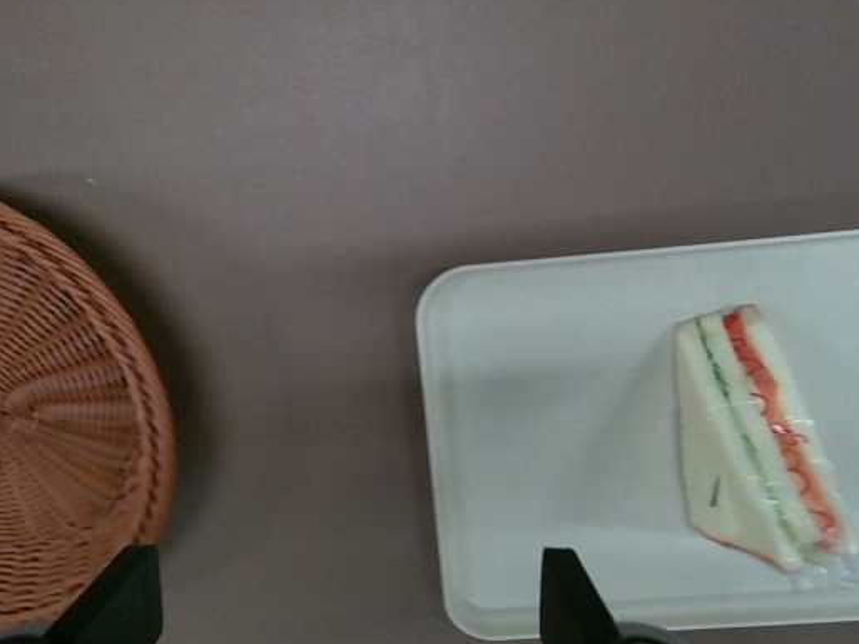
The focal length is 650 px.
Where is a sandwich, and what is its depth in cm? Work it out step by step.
Pixel: (759, 440)
Endpoints: (699, 317), (786, 574)
Span in the image = √((786 - 699)² + (574 - 317)²) = 271 px
Real span ≈ 14.7 cm
Distance from the camera = focal length · real span / span in the image = 650 · 14.7 / 271 = 35.3 cm
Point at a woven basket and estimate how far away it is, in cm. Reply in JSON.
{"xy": [151, 440], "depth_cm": 37.1}
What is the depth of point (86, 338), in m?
0.40
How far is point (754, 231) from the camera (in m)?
0.38
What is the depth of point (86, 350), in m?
0.41
